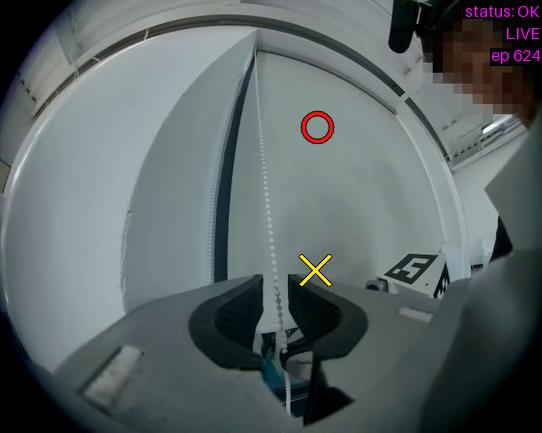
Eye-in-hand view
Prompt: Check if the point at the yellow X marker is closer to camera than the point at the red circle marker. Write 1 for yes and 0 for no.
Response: 1

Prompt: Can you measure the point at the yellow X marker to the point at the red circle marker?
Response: It's about 15.7 inches.

